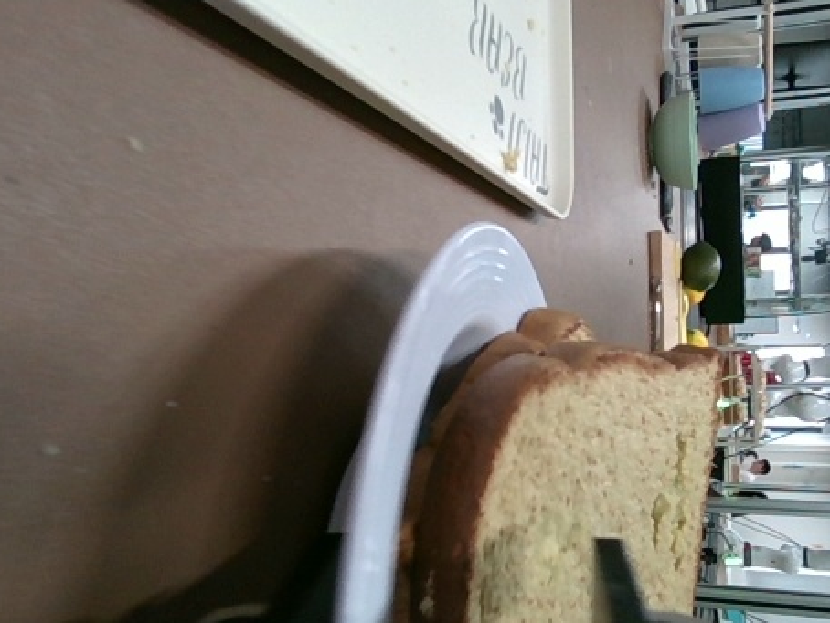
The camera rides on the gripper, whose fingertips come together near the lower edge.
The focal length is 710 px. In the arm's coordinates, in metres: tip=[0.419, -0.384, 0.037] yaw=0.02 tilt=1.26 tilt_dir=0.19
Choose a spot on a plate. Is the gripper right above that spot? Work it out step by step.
Plate: at (384, 485)
Where the gripper would land: (471, 595)
Gap right in the image ≈ -0.039 m
Gap up in the image ≈ 0.032 m
Image right, in the arm's axes = (cos(yaw), sin(yaw)) = (cos(0.02), sin(0.02)) = (1.000, 0.020)
Image up, in the arm's axes = (-sin(yaw), cos(yaw)) = (-0.020, 1.000)
Move = gap right * image right + gap up * image up = -0.039 * (1.000, 0.020) + 0.032 * (-0.020, 1.000) = (-0.040, 0.031) m
Goal = tip + move = (0.419, -0.384) + (-0.040, 0.031) = (0.379, -0.353) m
Distance to move = sqrt((-0.040)^2 + 0.031^2) = 0.051 m
Lined up (within 0.02 m)? 0.051 >= 0.02, so no
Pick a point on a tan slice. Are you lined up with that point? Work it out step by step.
Tan slice: at (563, 521)
Where the gripper would land: (471, 595)
Gap right in the image ≈ 0.026 m
Gap up in the image ≈ 0.012 m
Image right, in the arm's axes = (cos(yaw), sin(yaw)) = (cos(0.02), sin(0.02)) = (1.000, 0.020)
Image up, in the arm's axes = (-sin(yaw), cos(yaw)) = (-0.020, 1.000)
Move = gap right * image right + gap up * image up = 0.026 * (1.000, 0.020) + 0.012 * (-0.020, 1.000) = (0.026, 0.013) m
Goal = tip + move = (0.419, -0.384) + (0.026, 0.013) = (0.445, -0.371) m
Distance to move = sqrt(0.026^2 + 0.013^2) = 0.029 m
Lined up (within 0.02 m)? 0.029 >= 0.02, so no
